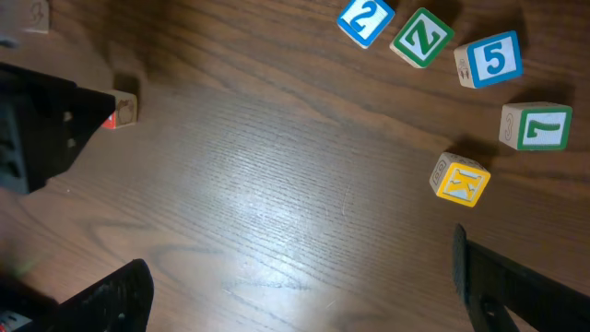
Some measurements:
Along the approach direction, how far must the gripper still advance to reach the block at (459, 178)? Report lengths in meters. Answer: 0.132
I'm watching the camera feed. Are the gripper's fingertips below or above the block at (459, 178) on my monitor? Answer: below
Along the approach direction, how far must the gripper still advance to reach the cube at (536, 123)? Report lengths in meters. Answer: 0.128
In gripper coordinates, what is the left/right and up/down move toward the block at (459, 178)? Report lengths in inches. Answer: right by 5.0, down by 1.3
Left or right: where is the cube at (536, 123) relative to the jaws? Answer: right
